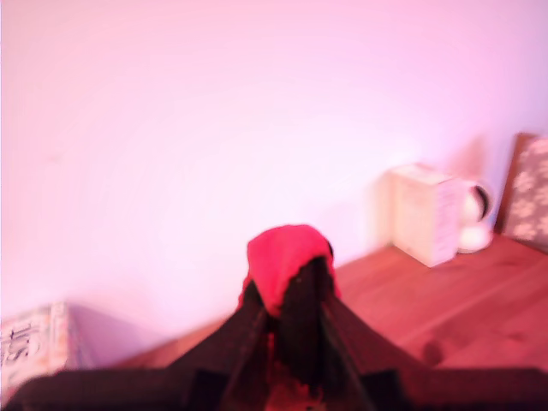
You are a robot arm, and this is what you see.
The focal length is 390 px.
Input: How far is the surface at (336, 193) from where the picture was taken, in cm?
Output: 58.6
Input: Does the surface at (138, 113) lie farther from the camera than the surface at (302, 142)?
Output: no
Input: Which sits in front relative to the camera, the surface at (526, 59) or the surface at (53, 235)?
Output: surface at (53, 235)
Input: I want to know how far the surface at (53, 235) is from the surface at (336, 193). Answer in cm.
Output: 37.6
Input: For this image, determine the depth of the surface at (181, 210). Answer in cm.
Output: 48.5
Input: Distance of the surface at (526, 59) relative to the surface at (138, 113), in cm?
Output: 63.0
